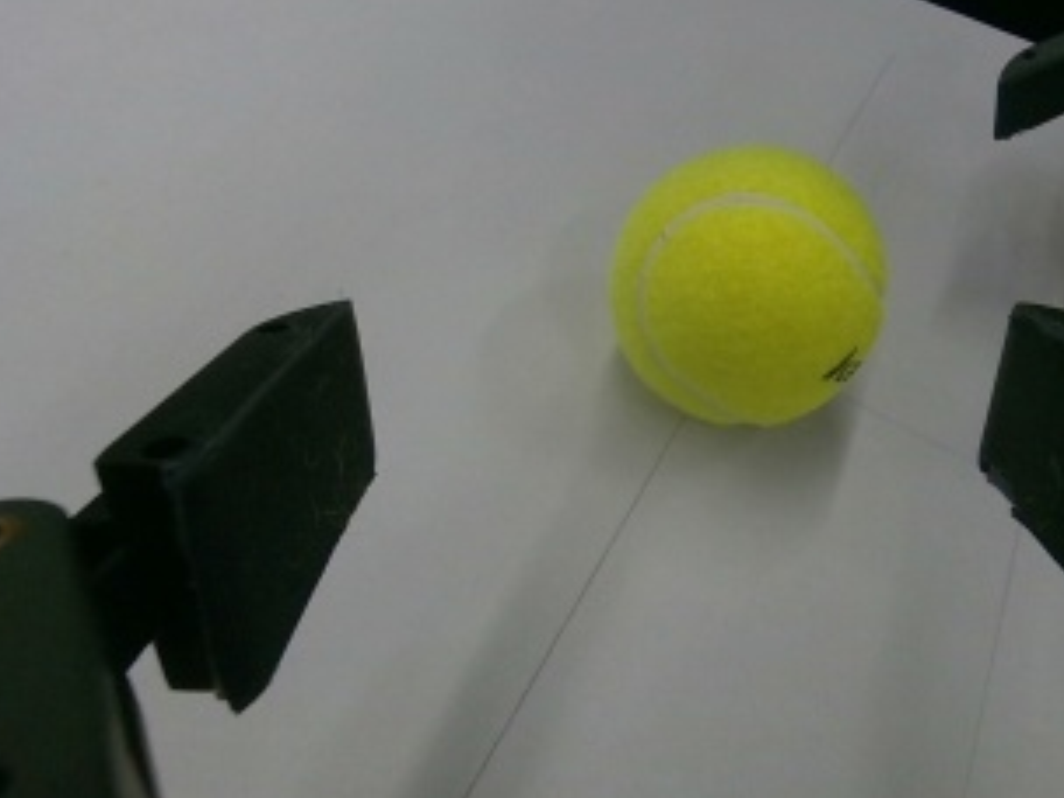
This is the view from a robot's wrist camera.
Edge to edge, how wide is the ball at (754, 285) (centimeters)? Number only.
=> 6.0
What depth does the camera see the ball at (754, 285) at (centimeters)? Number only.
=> 15.5
